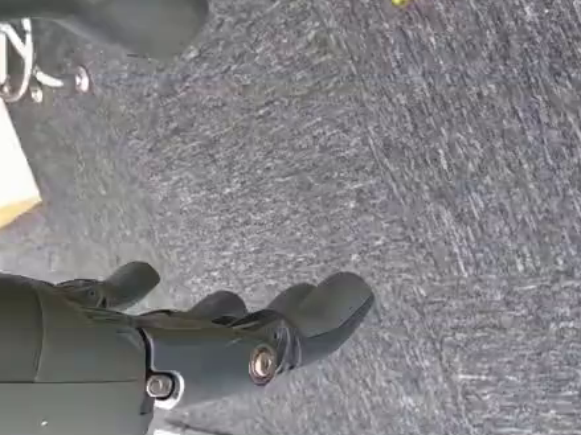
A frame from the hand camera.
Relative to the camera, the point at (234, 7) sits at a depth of eighty-two centimetres.
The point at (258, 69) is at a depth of eighty-three centimetres.
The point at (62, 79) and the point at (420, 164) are eighty-four centimetres apart.
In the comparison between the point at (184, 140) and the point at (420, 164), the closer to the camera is the point at (420, 164).
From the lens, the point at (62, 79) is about one hundred nineteen centimetres away.
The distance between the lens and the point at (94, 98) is one hundred fourteen centimetres.
